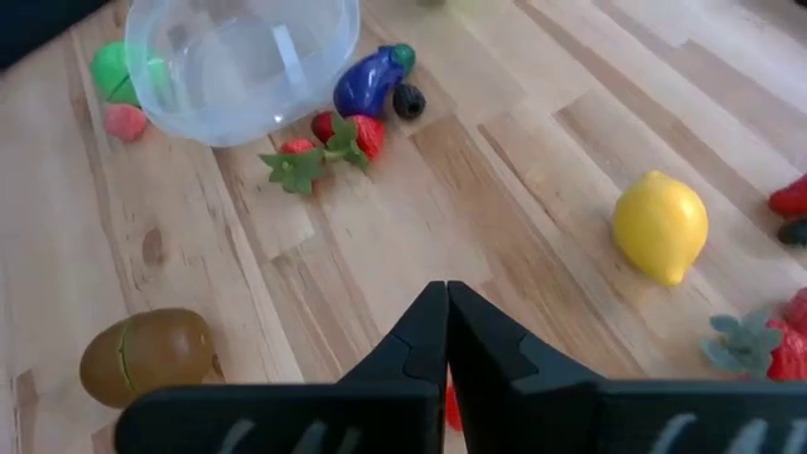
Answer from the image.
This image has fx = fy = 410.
- Would the dark berry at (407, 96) have a smaller row number than the yellow toy lemon in an image array where row 0 is the top?
- yes
- Pushed sideways the short way to the frame's border, which border does the yellow toy lemon hit, left or right?
- right
- If the items were listed from top to bottom as they appear in the image, would the dark berry come after the yellow toy lemon?
- no
- Listing the yellow toy lemon and the dark berry by position from left to right, someone accidentally reversed the order. Which ended up last, the dark berry or the yellow toy lemon?
- the dark berry
